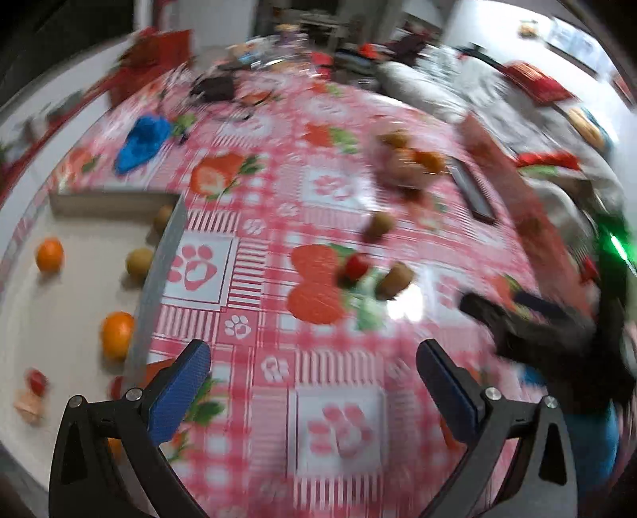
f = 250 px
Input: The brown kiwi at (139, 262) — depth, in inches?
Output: 6.1 in
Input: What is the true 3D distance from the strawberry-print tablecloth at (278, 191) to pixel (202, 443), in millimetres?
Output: 237 mm
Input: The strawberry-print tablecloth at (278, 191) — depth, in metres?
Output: 0.245 m
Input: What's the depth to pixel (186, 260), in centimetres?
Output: 18.8 cm
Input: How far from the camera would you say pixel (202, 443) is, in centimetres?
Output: 12.3 cm
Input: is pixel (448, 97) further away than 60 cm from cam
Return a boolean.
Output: True
